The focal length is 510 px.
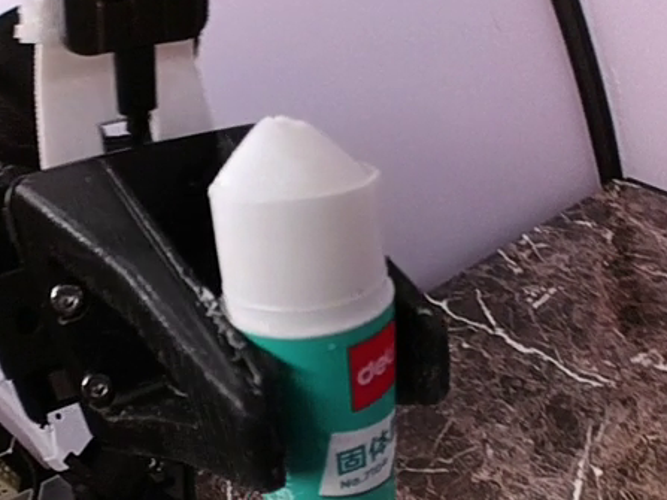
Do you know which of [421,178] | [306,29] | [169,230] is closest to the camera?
[169,230]

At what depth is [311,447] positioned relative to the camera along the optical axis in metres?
0.07

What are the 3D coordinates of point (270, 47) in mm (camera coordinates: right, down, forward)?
(-71, -232, 553)

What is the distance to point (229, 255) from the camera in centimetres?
6.3

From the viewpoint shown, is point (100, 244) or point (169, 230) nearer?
point (100, 244)

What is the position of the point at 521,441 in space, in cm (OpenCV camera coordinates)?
(16.4, 16.5, 40.3)

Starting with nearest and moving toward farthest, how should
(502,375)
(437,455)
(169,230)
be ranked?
1. (169,230)
2. (437,455)
3. (502,375)

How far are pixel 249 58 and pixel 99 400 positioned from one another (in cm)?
52.0

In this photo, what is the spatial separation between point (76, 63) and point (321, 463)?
0.11 m

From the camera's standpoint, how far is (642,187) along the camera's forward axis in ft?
2.14

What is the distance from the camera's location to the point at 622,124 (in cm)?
65.7

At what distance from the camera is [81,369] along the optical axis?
9.6 centimetres

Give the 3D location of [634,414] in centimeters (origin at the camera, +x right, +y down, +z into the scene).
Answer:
(25.7, 13.6, 36.8)

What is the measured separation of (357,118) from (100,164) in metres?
0.54

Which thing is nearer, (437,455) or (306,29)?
(437,455)

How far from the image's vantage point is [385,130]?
62.1 cm

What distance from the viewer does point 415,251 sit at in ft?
2.25

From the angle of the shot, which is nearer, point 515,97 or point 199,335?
point 199,335

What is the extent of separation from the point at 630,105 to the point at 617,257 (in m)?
0.24

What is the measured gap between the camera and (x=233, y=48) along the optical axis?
542mm

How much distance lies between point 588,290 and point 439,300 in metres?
0.19

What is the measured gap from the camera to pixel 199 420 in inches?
2.72

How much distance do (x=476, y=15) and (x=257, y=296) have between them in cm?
65.5
